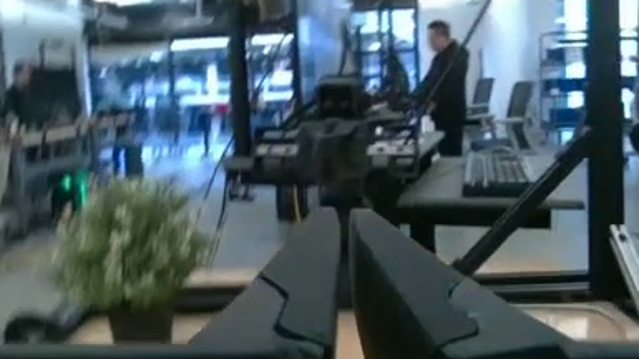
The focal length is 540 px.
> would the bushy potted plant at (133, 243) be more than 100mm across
Yes
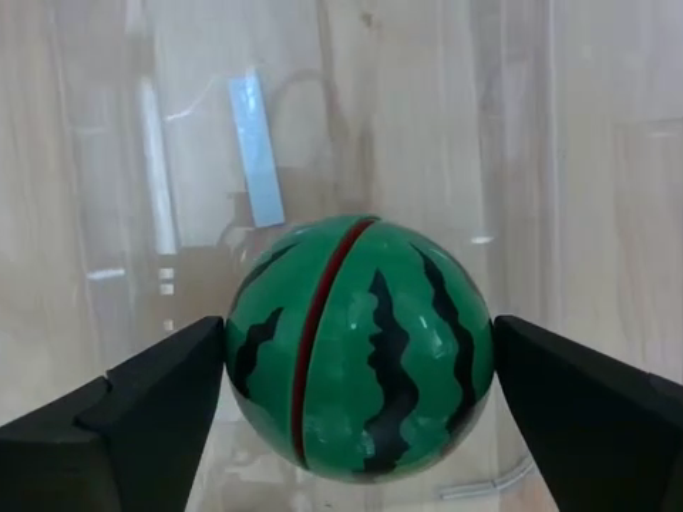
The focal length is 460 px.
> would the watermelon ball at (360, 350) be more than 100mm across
No
